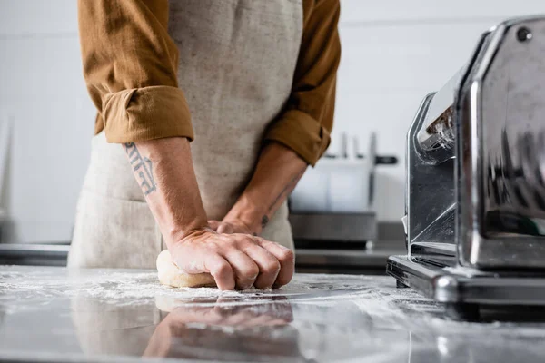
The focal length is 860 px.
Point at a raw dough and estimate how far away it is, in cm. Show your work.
Pixel: (178, 275)
Opposite edges: (157, 265), (215, 285)
Size in the image = √((215 − 157)² + (285 − 265)²) = 61 px
Real size ≈ 8.4 cm
Depth = focal length × real size ÷ size in the image = 860 × 8.4 ÷ 61 = 118.4 cm
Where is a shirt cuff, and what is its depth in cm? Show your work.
Pixel: (146, 114)
Opposite edges: (103, 116), (189, 112)
Size in the image = √((189 − 103)² + (116 − 112)²) = 86 px
Real size ≈ 12.6 cm
Depth = focal length × real size ÷ size in the image = 860 × 12.6 ÷ 86 = 126.0 cm
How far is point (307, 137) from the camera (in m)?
1.578
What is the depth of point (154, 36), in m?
1.288
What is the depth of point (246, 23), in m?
1.552
